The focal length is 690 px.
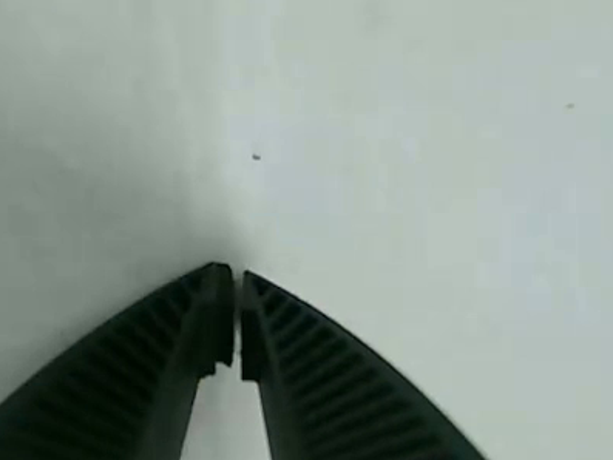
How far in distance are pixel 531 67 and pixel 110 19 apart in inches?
2.84

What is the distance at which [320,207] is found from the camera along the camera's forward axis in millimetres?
121

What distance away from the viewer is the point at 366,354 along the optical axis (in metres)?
0.102

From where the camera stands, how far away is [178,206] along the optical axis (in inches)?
4.56

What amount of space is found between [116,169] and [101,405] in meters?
0.039

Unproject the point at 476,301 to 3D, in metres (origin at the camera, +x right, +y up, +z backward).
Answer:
(0.031, -0.013, -0.132)

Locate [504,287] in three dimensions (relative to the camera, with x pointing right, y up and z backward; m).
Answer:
(0.037, -0.011, -0.132)

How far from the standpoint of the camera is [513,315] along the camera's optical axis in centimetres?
13.4

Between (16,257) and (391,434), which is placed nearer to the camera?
(391,434)

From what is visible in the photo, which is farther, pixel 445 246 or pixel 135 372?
pixel 445 246

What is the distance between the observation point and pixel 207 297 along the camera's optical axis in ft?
0.363

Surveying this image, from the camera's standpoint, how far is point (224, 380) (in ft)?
0.410

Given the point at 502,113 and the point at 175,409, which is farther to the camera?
the point at 502,113

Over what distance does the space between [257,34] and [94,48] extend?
2.6 centimetres

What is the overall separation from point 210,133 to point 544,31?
6.0cm

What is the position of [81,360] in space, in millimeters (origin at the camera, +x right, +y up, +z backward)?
(-32, -19, -99)

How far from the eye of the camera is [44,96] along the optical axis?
0.351 ft

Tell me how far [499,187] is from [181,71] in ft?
0.197

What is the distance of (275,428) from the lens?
9.9cm

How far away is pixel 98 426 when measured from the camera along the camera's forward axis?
3.45 inches

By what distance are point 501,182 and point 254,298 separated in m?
0.050
